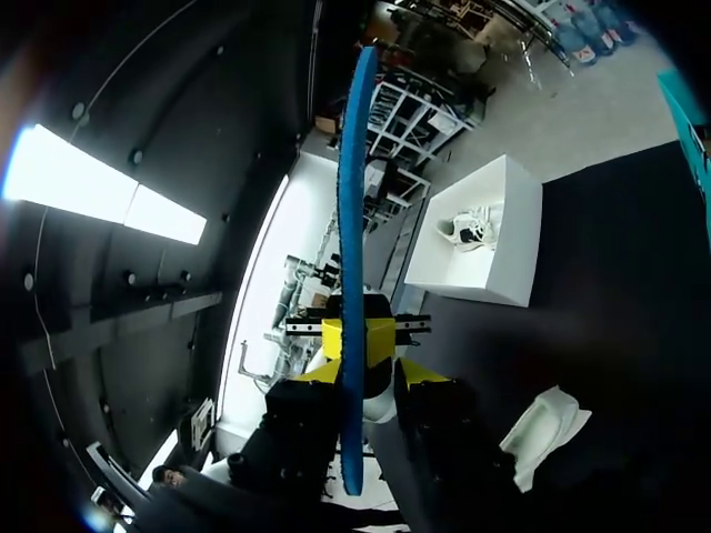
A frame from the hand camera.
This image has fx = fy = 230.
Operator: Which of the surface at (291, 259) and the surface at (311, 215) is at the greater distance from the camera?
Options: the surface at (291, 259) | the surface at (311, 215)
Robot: the surface at (311, 215)
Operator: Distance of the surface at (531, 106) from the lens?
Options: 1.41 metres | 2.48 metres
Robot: 1.41 metres
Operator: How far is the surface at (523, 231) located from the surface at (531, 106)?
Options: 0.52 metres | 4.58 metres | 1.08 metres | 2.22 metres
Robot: 2.22 metres
